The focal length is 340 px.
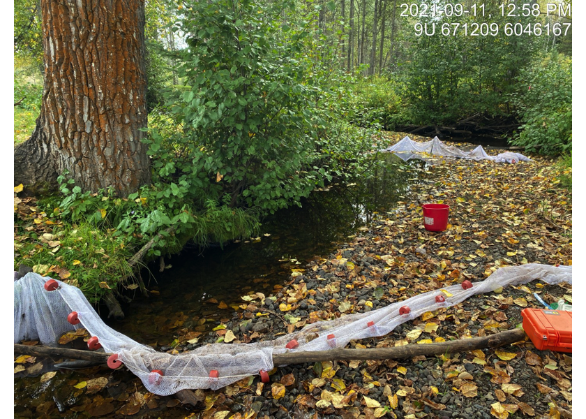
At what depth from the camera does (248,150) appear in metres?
4.39

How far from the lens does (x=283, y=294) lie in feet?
12.5

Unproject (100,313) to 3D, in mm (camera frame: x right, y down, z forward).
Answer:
(-1963, 1054, 3506)

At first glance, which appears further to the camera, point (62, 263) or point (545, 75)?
point (545, 75)

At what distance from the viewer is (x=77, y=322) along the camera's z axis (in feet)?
9.36

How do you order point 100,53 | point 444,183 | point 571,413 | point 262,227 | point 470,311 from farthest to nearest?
point 444,183 > point 262,227 > point 100,53 > point 470,311 > point 571,413

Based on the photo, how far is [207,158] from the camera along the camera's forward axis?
4.35m

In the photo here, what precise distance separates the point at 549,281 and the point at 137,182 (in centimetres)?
474

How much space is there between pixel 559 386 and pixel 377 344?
119cm

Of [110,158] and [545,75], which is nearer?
[110,158]

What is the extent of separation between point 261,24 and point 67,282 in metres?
3.68

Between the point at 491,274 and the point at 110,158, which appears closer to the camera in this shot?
the point at 491,274

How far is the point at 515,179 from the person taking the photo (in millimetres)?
7590

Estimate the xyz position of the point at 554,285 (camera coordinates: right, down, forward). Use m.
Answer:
(2.57, 0.74, 3.38)

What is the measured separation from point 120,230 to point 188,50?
7.52ft

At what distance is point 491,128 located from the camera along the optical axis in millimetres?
13945

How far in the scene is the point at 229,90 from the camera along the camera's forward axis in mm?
4066

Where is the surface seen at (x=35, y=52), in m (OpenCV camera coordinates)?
(-7.49, -4.56, 10.04)

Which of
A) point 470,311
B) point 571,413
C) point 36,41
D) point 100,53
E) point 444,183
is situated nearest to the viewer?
point 571,413

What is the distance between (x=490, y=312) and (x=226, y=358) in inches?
90.1

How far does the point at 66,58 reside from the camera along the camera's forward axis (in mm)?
3838

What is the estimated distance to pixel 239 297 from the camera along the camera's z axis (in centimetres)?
384

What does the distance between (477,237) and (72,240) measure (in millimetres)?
5006
